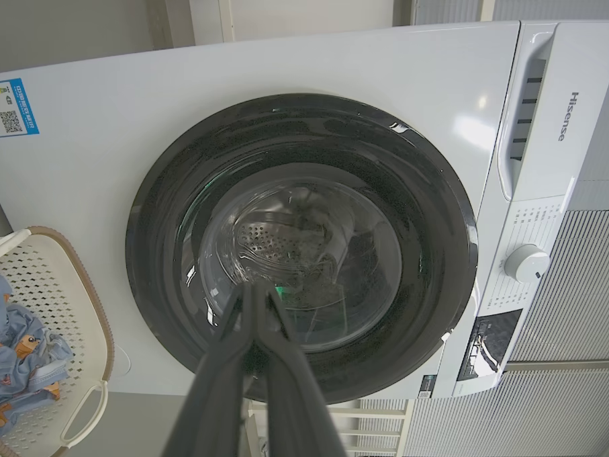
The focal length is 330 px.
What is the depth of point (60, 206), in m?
0.45
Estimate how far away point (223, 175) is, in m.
0.39
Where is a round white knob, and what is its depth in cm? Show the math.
Location: (526, 263)
Endpoints: (515, 280), (538, 247)
Span in the image = √((538 − 515)² + (280 − 247)²) = 40 px
Real span ≈ 5.1 cm
Distance from the camera = focal length × real span ÷ span in the image = 330 × 5.1 ÷ 40 = 42.1 cm
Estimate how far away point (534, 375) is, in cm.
137.3
